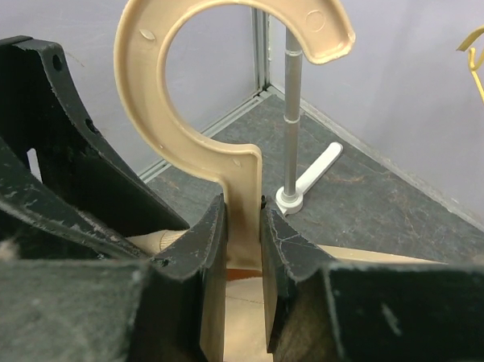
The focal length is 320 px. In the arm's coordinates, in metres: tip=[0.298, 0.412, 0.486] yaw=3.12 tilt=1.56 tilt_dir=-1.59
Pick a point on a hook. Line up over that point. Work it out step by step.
Hook: pixel (163, 2)
Where the gripper would land: (244, 205)
Error right in the picture ≈ -0.018 m
Error up in the picture ≈ 0.018 m
Picture right, in the arm's axes = (cos(yaw), sin(yaw)) = (cos(3.12), sin(3.12)) = (-1.000, 0.022)
Picture up, in the arm's axes = (-sin(yaw), cos(yaw)) = (-0.022, -1.000)
Move = error right · picture right + error up · picture up = -0.018 · (-1.000, 0.022) + 0.018 · (-0.022, -1.000) = (0.018, -0.018) m
Goal = tip + move = (0.298, 0.412) + (0.018, -0.018) = (0.316, 0.394) m
Length of the move = √(0.018² + (-0.018)²) = 0.025 m
Lined up to begin with (within 0.02 m)? 0.025 ≥ 0.02, so no
